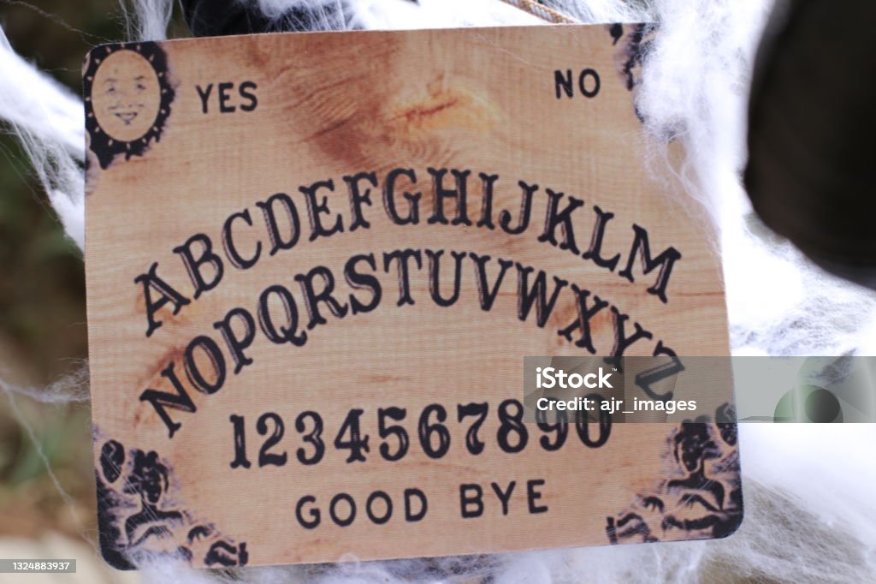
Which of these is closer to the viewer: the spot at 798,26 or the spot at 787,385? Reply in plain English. Looks like the spot at 798,26.
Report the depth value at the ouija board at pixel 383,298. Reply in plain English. I'd estimate 0.450 meters.
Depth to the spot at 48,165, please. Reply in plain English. Close to 0.507 meters.
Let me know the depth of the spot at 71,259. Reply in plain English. I'd say 0.512 meters.
